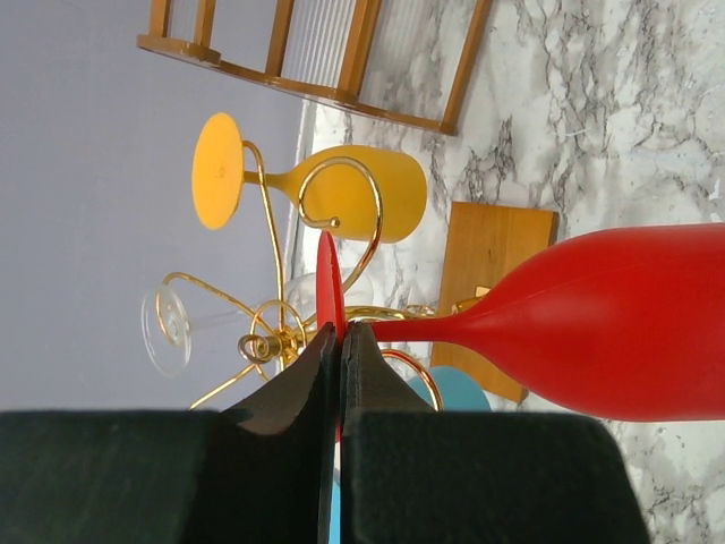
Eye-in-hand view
Prompt: Of the two, the spot at (190, 443) and the spot at (326, 17), which is closest to the camera?
Response: the spot at (190, 443)

Prompt: Checking: how far is the spot at (585, 62) from my camera right now?
Response: about 44.1 cm

Prompt: Tell me which of the spot at (62, 145) and the spot at (529, 482) sits nearer to the lens.
Response: the spot at (529, 482)

Prompt: Next, the distance between the spot at (529, 482) and the spot at (62, 145).
Response: about 61.5 cm

Prompt: Is the spot at (113, 209) at less than 30 cm from the camera?
Response: no

Prompt: How much is the distance from the spot at (147, 283) to the spot at (326, 17)?
Response: about 43.5 cm

